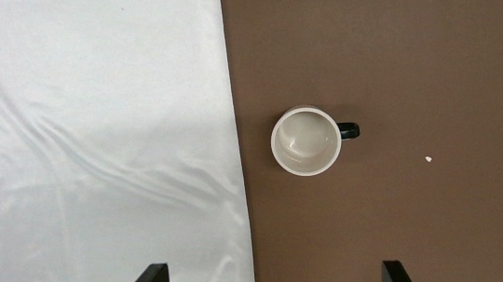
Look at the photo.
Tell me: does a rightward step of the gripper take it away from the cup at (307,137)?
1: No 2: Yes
1

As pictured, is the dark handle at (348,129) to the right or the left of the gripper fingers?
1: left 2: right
2

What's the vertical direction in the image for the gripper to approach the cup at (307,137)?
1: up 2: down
1

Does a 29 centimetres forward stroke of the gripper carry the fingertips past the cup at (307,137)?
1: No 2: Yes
1

